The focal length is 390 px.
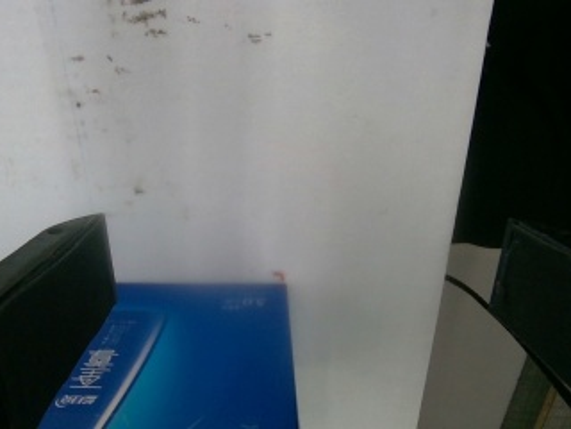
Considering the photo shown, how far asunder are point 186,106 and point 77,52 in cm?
8.3

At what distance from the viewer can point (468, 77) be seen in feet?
0.938

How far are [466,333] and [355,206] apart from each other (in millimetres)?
1092

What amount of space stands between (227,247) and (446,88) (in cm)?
20.8

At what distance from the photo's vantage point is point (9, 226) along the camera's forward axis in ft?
1.005

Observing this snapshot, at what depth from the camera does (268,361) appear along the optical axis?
0.253 meters

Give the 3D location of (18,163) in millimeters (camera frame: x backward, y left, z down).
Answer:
(-288, 207, -40)

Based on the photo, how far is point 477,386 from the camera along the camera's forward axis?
1297mm

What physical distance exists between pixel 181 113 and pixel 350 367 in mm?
279

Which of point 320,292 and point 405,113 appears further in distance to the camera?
point 320,292

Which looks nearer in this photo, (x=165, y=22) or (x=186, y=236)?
(x=165, y=22)

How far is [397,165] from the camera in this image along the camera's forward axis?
30.7cm

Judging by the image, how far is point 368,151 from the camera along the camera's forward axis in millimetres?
301

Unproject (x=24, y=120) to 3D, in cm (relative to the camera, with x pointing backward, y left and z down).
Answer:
(-27.7, 19.5, -7.0)

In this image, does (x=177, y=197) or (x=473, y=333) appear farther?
(x=473, y=333)

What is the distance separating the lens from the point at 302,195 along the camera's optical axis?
1.020ft

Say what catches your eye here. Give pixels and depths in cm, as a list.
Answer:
- blue box (198, 358): 25.2 cm

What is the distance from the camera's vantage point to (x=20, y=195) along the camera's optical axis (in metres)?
0.297
